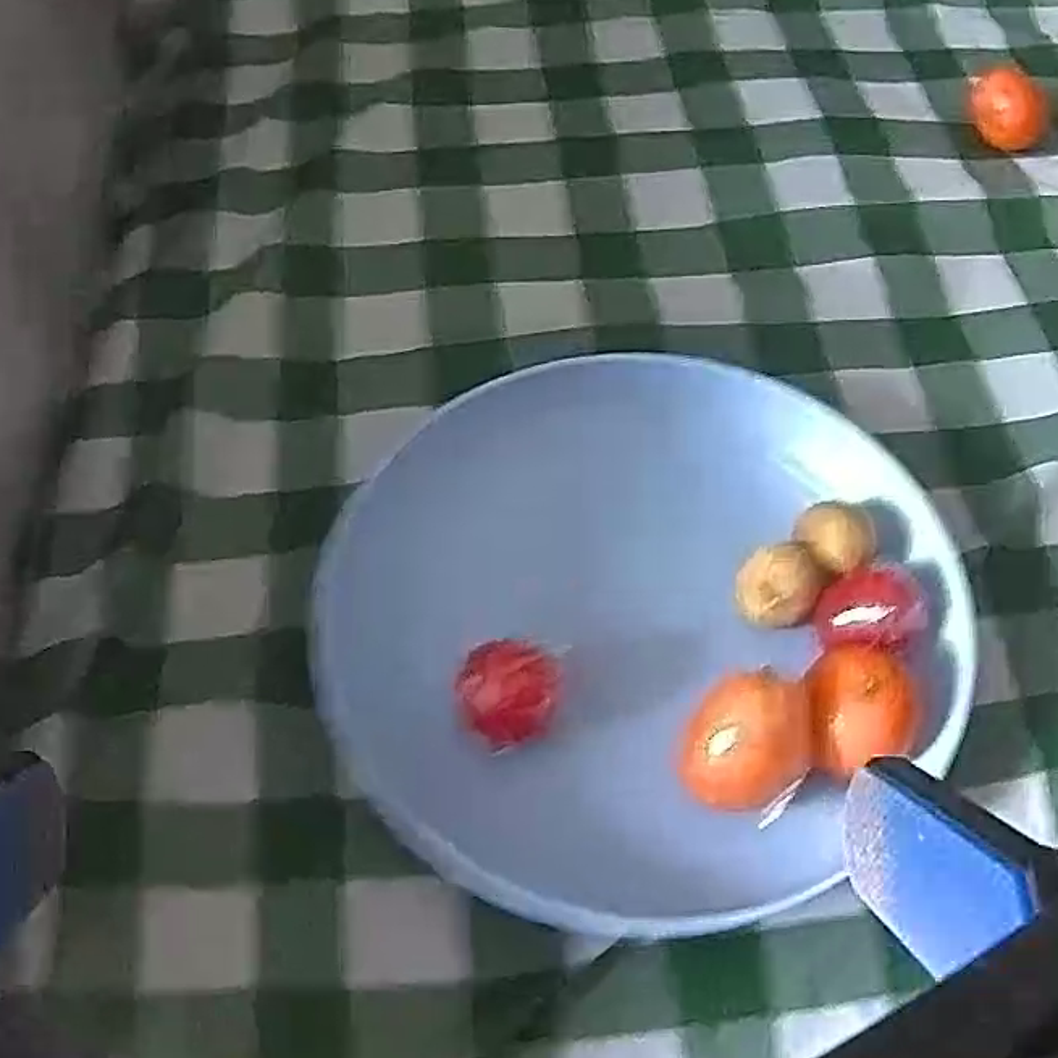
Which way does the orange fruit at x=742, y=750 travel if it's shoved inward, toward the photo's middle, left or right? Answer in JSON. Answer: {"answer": "left"}
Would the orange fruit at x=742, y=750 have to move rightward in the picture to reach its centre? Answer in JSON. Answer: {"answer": "no"}
